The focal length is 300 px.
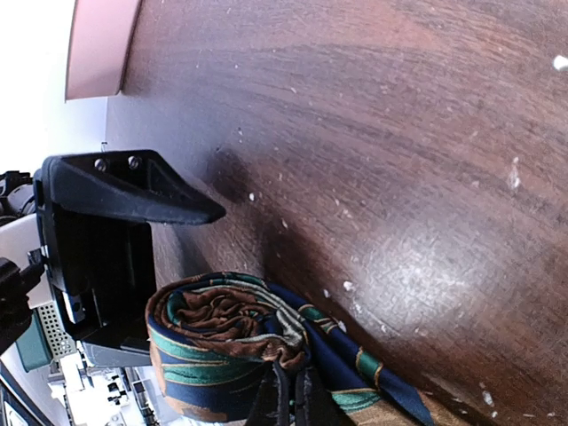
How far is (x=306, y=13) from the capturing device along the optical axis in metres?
0.085

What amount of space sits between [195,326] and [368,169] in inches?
2.80

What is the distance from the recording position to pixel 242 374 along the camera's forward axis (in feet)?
0.269

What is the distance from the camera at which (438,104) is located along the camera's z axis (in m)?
0.059

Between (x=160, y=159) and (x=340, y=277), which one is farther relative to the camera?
(x=160, y=159)

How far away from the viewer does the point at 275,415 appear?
0.061 metres

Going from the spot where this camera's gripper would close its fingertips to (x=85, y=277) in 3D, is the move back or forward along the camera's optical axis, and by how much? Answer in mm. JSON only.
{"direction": "forward", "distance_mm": 38}

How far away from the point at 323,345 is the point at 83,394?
3.818 meters

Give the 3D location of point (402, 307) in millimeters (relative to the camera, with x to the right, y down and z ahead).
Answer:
(30, 25, 72)

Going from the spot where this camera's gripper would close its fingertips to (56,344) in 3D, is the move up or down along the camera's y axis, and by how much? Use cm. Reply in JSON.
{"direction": "down", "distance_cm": 31.6}

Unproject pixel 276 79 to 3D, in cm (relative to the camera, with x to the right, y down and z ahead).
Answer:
(-0.4, -4.7, 10.0)

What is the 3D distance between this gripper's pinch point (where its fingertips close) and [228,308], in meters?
0.032

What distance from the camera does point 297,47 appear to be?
9.0cm

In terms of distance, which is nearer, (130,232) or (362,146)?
(362,146)

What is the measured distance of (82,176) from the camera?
104 mm

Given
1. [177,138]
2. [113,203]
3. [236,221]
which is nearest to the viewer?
[113,203]

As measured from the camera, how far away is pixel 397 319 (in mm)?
73

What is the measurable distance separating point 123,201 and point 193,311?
0.167 ft

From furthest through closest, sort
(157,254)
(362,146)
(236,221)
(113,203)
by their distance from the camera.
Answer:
(157,254), (236,221), (113,203), (362,146)

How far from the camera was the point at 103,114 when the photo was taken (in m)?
0.578

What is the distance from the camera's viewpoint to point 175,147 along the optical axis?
18.7 cm

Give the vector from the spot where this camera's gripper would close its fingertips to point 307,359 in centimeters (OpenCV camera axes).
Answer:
(0.4, -0.9, -0.8)

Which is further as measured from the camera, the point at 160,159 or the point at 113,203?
the point at 160,159

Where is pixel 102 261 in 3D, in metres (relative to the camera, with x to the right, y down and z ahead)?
(-0.102, 0.027, 0.142)

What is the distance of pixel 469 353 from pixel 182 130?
0.591 feet

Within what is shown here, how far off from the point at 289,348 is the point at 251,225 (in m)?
0.054

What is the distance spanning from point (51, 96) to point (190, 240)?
0.598 meters
